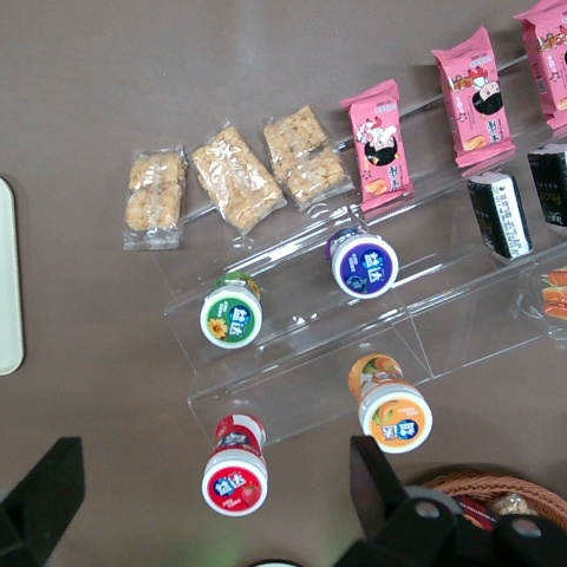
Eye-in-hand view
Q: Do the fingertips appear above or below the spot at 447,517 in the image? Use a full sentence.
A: In the image, the fingertips are above the spot at 447,517.
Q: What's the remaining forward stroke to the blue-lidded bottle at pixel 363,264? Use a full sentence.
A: Looking down the gripper's axis, the fingertips are behind the blue-lidded bottle at pixel 363,264 by 24.5 cm.
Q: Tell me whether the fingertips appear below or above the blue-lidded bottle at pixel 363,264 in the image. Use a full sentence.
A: In the image, the fingertips are below the blue-lidded bottle at pixel 363,264.
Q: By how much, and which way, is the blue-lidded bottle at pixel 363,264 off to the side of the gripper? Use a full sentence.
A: The horizontal offset in the image from the tool tip to the blue-lidded bottle at pixel 363,264 is 10.6 cm to the right.
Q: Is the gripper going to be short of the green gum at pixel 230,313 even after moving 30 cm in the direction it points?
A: no
